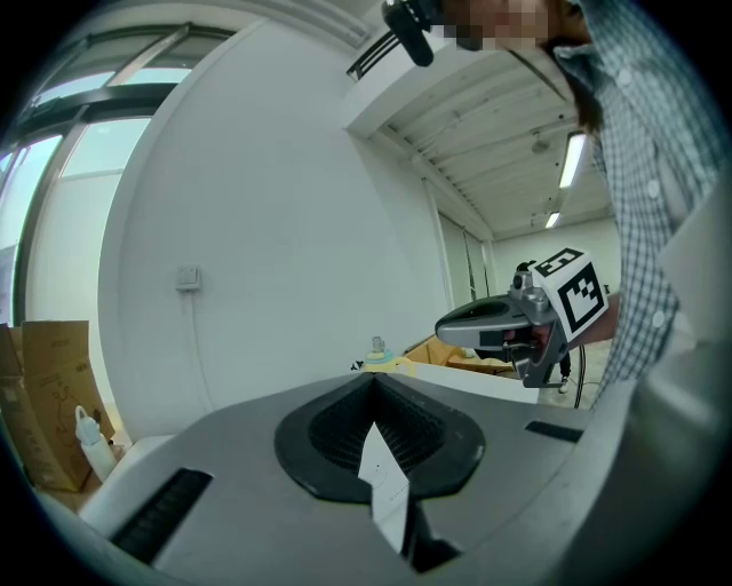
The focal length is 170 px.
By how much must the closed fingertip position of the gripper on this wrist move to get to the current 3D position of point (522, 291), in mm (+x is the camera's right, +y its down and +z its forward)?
(175, -54, 57)

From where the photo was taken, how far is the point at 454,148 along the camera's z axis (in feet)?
4.517

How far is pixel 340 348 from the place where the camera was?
31.60 inches

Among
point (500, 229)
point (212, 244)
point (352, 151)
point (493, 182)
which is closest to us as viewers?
point (212, 244)

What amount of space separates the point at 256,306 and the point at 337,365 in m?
0.450

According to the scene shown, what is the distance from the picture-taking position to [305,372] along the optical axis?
2.216 ft

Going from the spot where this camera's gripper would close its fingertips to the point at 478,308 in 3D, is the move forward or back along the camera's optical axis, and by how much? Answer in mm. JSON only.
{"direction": "forward", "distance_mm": 95}

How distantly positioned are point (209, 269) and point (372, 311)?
2.567 ft

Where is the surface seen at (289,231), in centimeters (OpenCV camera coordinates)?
(-34.5, -26.3, 69.8)

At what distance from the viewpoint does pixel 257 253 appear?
1.980 feet

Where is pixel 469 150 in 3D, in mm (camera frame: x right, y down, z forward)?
(1075, -1511, 1384)

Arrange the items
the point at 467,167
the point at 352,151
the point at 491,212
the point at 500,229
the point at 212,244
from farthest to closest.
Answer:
1. the point at 500,229
2. the point at 491,212
3. the point at 467,167
4. the point at 352,151
5. the point at 212,244

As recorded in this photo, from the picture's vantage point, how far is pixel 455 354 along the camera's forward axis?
1.481 m

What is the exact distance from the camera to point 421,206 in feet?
4.991

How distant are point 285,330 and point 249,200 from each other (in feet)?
1.828

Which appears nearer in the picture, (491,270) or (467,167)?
(467,167)

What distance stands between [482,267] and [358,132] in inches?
151.11

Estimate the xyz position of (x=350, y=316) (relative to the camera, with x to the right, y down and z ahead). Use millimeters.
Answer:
(-92, 126, 870)

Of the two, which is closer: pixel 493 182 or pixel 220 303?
pixel 220 303

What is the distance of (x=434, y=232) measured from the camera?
64.14 inches

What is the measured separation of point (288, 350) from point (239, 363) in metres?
0.194

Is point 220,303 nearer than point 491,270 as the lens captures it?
Yes

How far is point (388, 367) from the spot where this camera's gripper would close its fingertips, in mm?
452

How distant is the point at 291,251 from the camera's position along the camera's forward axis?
2.285ft

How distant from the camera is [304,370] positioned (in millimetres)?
675

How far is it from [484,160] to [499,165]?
25.5 centimetres

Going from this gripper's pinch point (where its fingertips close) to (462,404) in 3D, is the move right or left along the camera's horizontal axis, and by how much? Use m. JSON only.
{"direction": "right", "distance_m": 0.033}
